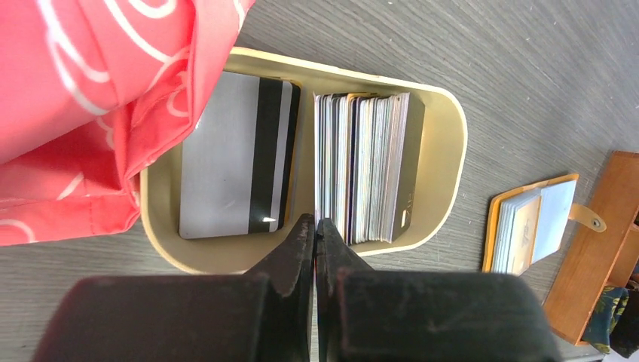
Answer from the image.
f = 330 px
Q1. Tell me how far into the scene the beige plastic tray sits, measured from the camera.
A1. roughly 21.8 cm

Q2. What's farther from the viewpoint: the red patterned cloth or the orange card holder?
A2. the orange card holder

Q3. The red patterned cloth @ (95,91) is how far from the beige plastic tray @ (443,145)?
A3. roughly 19.6 cm

